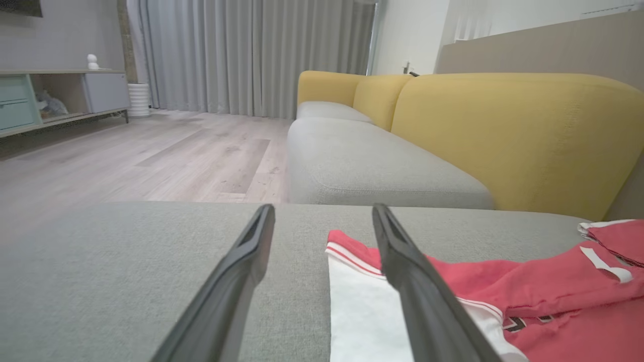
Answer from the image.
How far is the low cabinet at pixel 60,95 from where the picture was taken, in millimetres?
In camera coordinates, the low cabinet at pixel 60,95 has a depth of 1866 millimetres.
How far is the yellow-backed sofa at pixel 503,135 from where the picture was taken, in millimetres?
In camera coordinates, the yellow-backed sofa at pixel 503,135 has a depth of 735 millimetres.
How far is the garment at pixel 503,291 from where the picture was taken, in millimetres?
In camera coordinates, the garment at pixel 503,291 has a depth of 228 millimetres.
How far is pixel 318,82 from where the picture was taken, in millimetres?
In camera coordinates, pixel 318,82 has a depth of 2702 millimetres.
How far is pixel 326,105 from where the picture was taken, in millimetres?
In camera coordinates, pixel 326,105 has a depth of 2310 millimetres.
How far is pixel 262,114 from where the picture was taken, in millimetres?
In camera coordinates, pixel 262,114 has a depth of 3565 millimetres.
